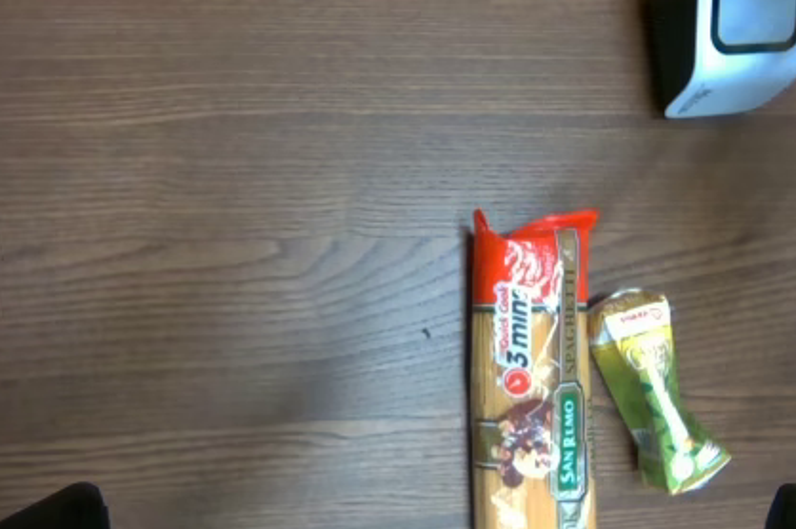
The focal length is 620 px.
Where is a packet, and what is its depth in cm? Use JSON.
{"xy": [680, 453], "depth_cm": 39.8}
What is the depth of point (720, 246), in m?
0.481
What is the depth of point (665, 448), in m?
0.400
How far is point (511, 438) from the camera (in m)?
0.407
